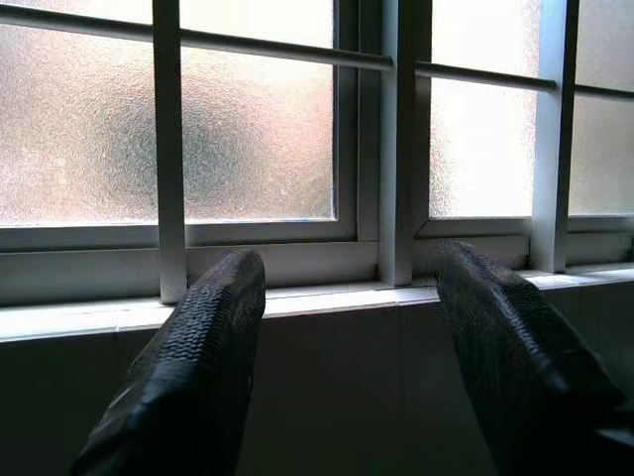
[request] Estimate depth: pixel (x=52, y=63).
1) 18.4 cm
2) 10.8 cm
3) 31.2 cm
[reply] 3
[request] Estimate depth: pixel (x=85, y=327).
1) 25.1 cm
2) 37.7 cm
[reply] 1
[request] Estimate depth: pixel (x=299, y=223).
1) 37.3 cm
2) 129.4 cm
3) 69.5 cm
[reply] 1
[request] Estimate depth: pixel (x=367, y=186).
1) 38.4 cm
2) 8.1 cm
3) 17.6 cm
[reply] 1
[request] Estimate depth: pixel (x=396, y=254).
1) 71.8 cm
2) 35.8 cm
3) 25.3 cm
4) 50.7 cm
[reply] 2
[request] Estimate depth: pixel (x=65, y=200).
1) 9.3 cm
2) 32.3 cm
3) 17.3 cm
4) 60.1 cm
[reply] 2
